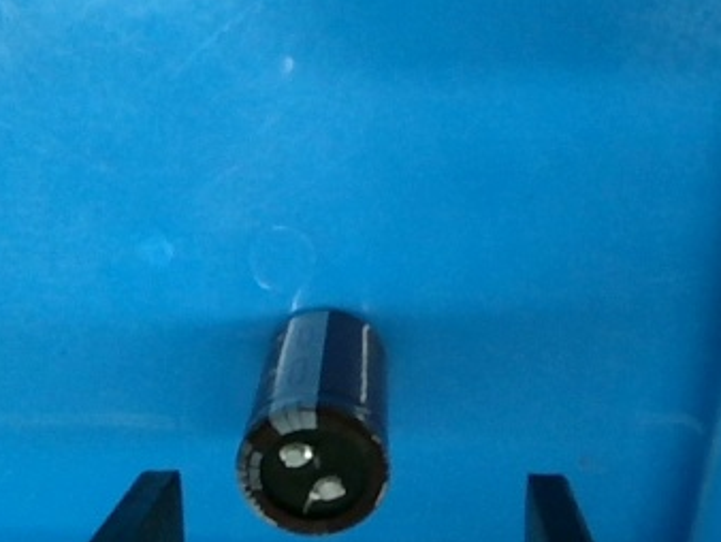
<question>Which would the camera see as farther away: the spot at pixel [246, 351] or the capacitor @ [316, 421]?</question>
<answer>spot at pixel [246, 351]</answer>
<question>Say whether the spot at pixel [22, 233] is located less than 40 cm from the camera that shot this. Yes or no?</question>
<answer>Yes</answer>
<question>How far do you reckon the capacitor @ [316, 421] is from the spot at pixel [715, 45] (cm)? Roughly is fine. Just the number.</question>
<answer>12</answer>
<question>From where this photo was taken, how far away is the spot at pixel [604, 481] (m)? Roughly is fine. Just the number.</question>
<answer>0.22</answer>
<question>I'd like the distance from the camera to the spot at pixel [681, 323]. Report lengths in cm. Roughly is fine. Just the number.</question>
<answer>20</answer>
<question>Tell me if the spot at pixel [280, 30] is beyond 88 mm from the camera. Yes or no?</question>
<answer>Yes</answer>
